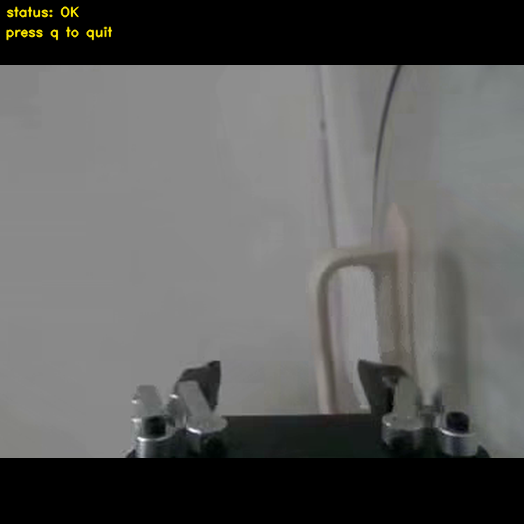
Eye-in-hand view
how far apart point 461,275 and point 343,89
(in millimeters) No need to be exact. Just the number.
282
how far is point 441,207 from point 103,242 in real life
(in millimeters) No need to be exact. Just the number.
468
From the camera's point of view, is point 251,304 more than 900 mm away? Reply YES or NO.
NO.
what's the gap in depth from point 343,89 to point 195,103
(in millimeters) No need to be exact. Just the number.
127
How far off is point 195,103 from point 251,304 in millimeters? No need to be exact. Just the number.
262
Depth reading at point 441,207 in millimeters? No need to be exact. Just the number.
221
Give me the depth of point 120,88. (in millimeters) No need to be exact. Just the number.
556
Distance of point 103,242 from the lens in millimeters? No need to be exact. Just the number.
588
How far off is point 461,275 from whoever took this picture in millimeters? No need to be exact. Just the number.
209
